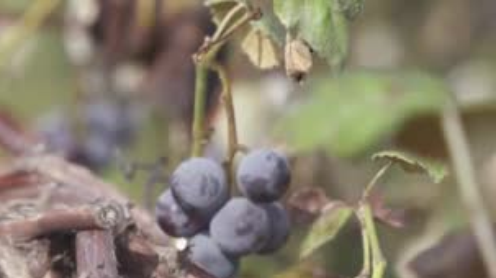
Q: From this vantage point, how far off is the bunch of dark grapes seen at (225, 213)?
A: It's 58.5cm away.
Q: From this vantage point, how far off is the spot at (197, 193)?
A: It's 57.9cm away.
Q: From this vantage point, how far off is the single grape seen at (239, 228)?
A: It's 58.3cm away.
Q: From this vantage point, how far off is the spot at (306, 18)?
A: It's 54.6cm away.
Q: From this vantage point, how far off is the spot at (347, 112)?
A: It's 86.8cm away.
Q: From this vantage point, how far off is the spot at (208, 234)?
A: It's 59.2cm away.
